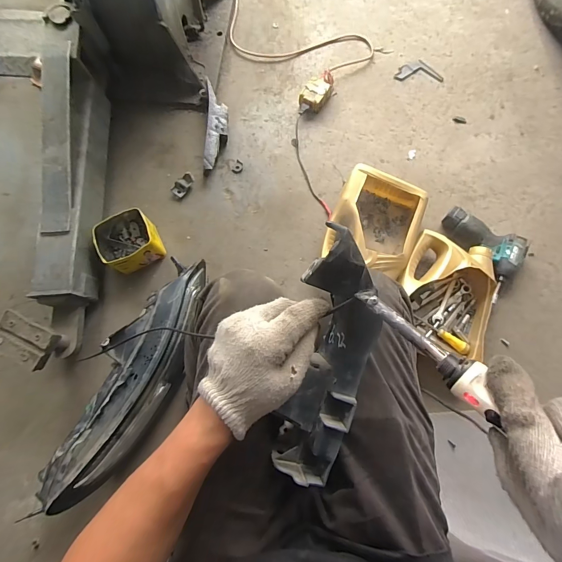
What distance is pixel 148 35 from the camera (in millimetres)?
876

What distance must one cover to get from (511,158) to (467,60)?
359 millimetres

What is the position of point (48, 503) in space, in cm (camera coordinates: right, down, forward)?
(-42.9, 41.1, 59.8)

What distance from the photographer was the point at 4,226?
36.27 inches

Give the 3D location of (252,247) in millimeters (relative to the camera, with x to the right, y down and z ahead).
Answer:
(-76, -90, 870)

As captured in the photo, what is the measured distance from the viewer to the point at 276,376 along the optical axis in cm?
26.7

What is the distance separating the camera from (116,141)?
0.939m

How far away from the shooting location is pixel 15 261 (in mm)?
910

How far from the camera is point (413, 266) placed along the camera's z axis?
2.577 ft

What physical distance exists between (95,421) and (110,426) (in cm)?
2.8

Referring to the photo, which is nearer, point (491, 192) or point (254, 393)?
point (254, 393)

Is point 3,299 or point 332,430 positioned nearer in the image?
point 332,430

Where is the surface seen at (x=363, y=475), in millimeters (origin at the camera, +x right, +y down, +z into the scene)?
(92, 216, 360)

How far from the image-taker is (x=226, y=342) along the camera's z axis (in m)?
0.276

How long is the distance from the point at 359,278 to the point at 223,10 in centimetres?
122.9

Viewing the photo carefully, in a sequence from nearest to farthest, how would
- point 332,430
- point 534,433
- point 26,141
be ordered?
point 534,433 < point 332,430 < point 26,141

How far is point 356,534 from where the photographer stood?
0.351 meters

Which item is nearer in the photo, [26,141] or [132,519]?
[132,519]

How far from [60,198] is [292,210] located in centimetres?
57.2

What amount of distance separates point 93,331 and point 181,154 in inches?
21.64

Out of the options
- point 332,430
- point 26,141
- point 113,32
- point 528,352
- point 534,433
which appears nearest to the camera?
point 534,433

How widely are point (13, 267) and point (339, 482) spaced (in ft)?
3.300

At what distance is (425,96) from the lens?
986 mm
